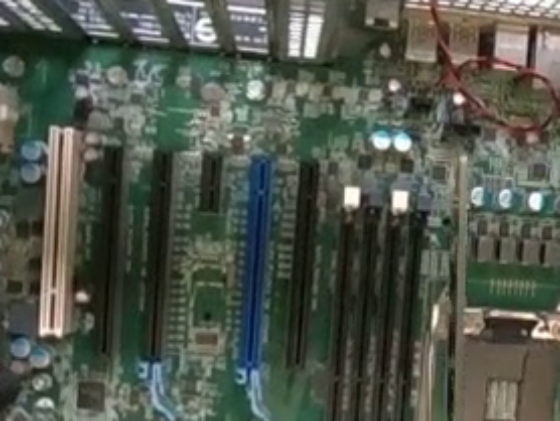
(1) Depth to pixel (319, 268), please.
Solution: That's 14.0 inches.
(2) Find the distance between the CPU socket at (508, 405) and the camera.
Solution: About 13.9 inches from the camera.
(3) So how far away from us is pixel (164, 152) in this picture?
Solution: 14.0 inches, roughly.
